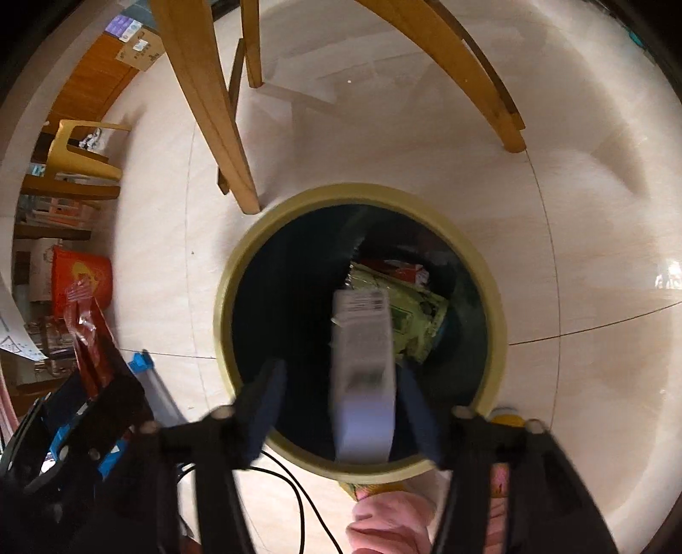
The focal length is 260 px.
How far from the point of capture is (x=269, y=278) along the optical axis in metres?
0.254

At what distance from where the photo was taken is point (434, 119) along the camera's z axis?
370 mm

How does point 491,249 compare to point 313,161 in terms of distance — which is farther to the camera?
point 313,161

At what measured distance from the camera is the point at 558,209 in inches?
12.13

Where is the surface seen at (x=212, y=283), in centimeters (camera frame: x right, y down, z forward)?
(-29.6, -2.4, 54.4)

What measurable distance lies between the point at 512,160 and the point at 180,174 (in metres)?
0.804

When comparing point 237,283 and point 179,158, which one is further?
point 179,158

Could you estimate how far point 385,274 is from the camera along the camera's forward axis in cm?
34.3

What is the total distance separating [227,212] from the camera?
522mm

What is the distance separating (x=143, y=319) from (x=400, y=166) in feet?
2.816

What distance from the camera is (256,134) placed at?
49.3 cm

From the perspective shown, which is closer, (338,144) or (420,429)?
(420,429)

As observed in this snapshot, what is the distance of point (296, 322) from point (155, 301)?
59.9 centimetres

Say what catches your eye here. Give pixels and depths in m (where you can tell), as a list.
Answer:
- crumpled green-and-yellow packet (405, 315): 0.331 m
- red-and-white scrap (401, 269): 0.354 m
- blurred white-and-lilac cardboard carton (362, 367)

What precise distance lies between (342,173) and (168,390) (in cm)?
78.6

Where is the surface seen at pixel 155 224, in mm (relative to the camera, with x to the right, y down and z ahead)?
(-577, -214, 635)

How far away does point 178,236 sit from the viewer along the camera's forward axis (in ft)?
1.931

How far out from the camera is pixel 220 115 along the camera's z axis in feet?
0.611
